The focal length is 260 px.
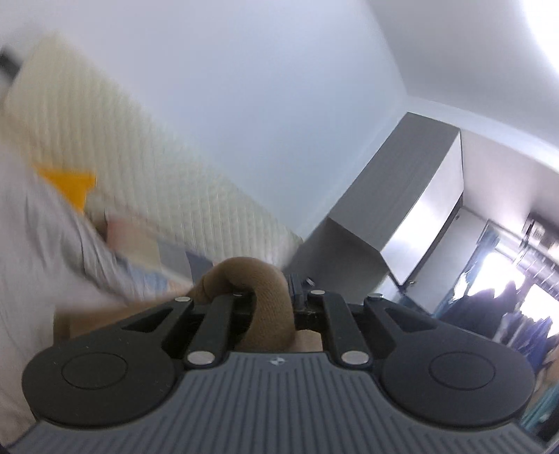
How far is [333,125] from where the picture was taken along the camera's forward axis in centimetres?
147.7

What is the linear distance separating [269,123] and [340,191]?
737 millimetres

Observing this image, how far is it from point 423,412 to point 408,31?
6.600 feet

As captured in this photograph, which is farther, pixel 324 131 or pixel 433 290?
pixel 433 290

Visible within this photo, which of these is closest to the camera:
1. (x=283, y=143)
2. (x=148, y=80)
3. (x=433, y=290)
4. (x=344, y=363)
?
(x=344, y=363)

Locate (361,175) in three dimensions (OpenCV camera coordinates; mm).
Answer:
(580, -321, 1794)

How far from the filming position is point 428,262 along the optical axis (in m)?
2.280

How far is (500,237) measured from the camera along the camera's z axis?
2.043 meters

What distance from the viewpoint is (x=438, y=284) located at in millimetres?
2126

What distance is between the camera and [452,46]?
1.134 m

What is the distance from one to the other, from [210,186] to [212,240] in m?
0.284

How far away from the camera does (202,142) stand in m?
1.093

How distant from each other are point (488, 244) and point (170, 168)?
2.868m

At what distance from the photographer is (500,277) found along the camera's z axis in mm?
1935

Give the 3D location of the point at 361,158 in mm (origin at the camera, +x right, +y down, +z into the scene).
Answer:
(566, -438, 1739)

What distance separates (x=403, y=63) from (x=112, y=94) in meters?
1.929

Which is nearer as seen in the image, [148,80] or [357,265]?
[148,80]

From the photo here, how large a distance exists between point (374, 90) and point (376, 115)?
0.190m

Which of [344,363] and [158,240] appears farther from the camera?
[158,240]

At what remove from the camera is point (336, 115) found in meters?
1.457

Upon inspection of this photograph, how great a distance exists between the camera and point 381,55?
147.8cm

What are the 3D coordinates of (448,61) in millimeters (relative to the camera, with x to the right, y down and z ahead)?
(1159, -1093, 1272)

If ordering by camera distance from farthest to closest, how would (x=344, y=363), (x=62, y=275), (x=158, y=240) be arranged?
(x=158, y=240) > (x=62, y=275) > (x=344, y=363)
